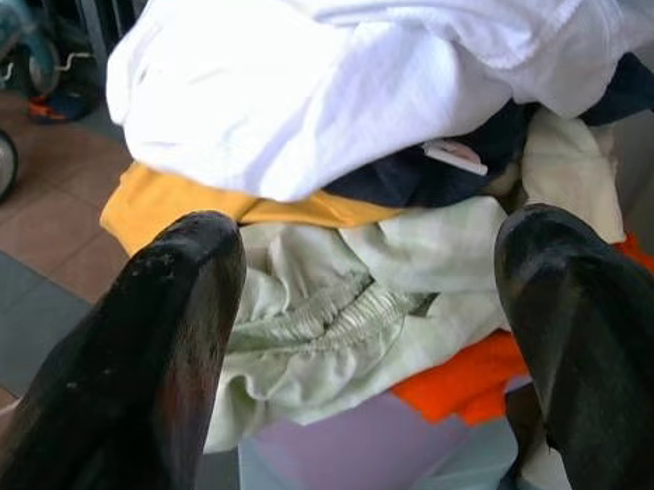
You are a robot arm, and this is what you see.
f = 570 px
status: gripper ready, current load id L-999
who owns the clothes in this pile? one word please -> unknown
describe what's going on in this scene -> a heap of clothes in white, yellow, navy, pale green and orange sits in front of the camera, with a pale container below it. two black gripper fingers stick in from the bottom corners. there's a tiled floor and part of a wheel off to the left.
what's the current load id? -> the current load id is L-999.
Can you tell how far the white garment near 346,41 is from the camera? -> 23.0 cm from the camera.
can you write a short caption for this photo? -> a gripper's two black fingers reach toward a pile of colorful clothes.
